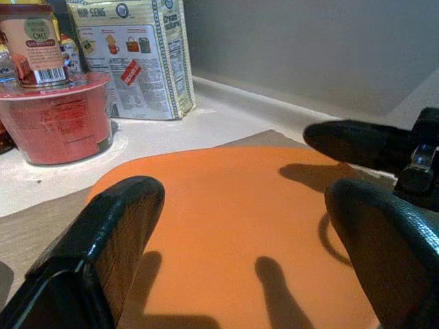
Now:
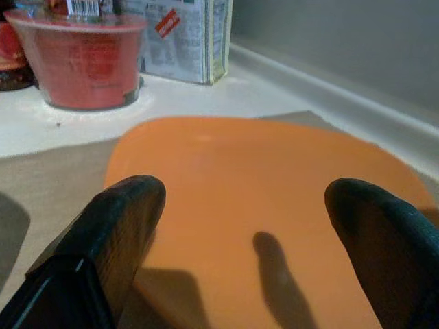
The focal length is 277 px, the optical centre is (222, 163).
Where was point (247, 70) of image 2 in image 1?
[214, 99]
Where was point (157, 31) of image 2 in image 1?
[123, 80]
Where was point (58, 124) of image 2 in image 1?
[39, 181]
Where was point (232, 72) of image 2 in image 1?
[199, 104]
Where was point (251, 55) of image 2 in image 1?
[215, 86]
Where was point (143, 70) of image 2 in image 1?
[117, 116]
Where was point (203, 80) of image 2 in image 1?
[172, 116]
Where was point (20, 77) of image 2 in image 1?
[1, 143]
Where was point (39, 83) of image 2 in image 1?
[18, 146]
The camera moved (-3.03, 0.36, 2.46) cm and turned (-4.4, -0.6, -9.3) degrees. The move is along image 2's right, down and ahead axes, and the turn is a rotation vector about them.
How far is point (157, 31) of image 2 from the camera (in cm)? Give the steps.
Match in image 1: (123, 80)
Lens distortion: small
Corrected for the turn = (123, 80) rotated by (4.4, 0.6, 9.3) degrees = (140, 41)
Disparity in x = 140 − 157 = -17 px
Pixels from centre = 140 − 222 = -82 px
Depth = (focal length × move right − pixels from centre × move ahead) ÷ disparity = (277 × (-3.03) − (-82) × 2.46) ÷ (-17) = (-839.31 − (-201.72)) ÷ (-17) = -637.59 ÷ (-17) = 37.5 cm
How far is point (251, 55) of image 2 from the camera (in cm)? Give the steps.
Match in image 1: (215, 86)
Lens distortion: small
Corrected for the turn = (215, 86) rotated by (4.4, 0.6, 9.3) degrees = (232, 63)
Disparity in x = 232 − 251 = -19 px
Pixels from centre = 232 − 222 = 10 px
Depth = (focal length × move right − pixels from centre × move ahead) ÷ disparity = (277 × (-3.03) − 10 × 2.46) ÷ (-19) = (-839.31 − 24.6) ÷ (-19) = -863.91 ÷ (-19) = 45.5 cm
